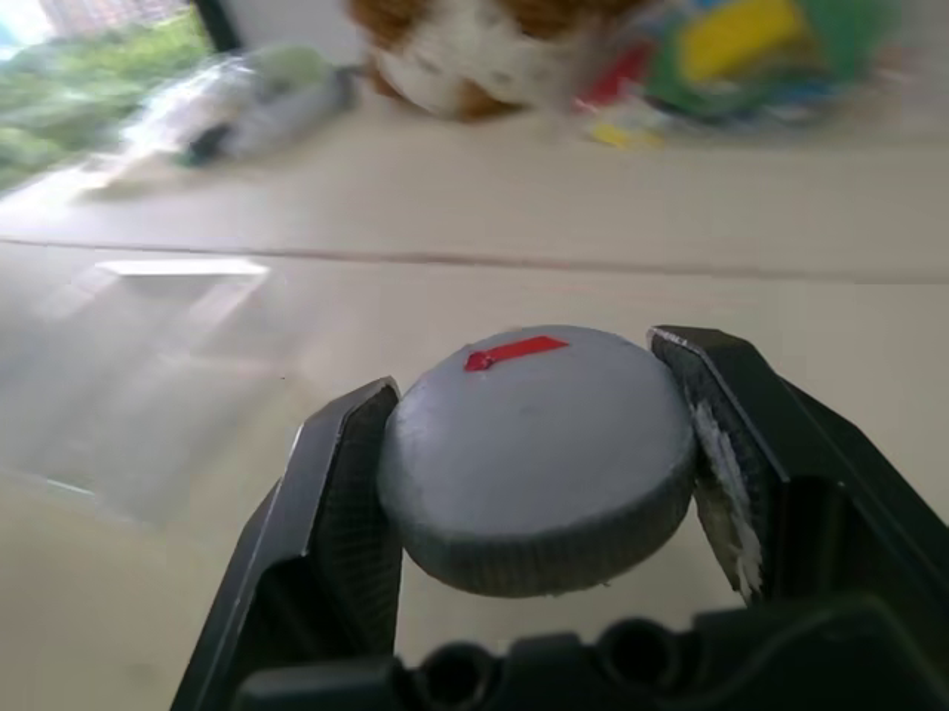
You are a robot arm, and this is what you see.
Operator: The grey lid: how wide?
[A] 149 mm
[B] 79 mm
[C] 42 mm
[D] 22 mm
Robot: C
